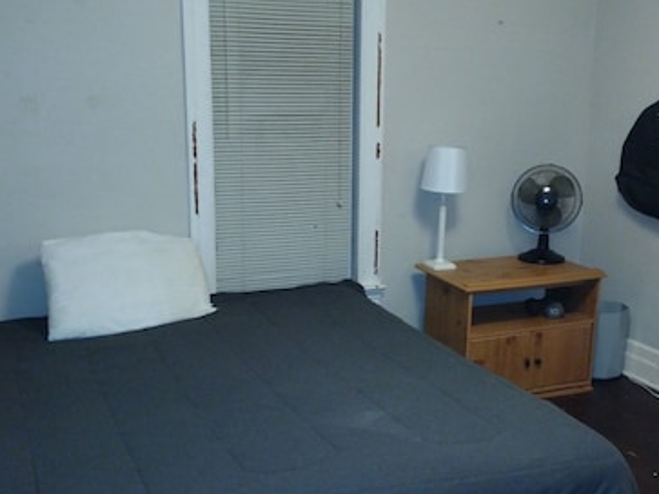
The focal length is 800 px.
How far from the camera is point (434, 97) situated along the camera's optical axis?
3865 millimetres

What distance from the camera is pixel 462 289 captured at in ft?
11.6

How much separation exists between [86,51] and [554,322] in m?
2.41

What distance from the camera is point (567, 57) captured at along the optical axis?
412 cm

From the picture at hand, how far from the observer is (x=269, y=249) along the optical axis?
366cm

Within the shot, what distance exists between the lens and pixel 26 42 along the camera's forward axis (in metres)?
3.16

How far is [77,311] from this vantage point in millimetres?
2954

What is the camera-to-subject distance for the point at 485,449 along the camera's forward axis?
2.04 m

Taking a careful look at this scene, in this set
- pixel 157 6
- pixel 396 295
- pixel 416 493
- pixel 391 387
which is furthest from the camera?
pixel 396 295

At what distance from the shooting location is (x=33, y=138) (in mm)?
3218

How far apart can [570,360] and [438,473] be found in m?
2.10

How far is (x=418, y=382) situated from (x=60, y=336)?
1331 mm

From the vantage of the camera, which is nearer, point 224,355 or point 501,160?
point 224,355

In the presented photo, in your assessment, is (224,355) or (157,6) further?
(157,6)

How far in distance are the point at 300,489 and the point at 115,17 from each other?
7.22 feet

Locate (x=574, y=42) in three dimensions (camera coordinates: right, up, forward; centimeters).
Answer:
(127, 105, 412)

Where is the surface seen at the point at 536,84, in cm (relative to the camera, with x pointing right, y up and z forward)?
(106, 83, 408)

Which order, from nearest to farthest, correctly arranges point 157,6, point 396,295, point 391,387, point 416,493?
point 416,493 < point 391,387 < point 157,6 < point 396,295

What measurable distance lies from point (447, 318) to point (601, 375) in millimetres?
912

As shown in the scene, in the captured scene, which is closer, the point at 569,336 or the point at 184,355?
the point at 184,355

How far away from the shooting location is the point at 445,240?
13.2 ft

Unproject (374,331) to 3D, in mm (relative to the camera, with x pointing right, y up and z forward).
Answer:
(175, -324, 3029)

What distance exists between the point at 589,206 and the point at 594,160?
0.24 meters
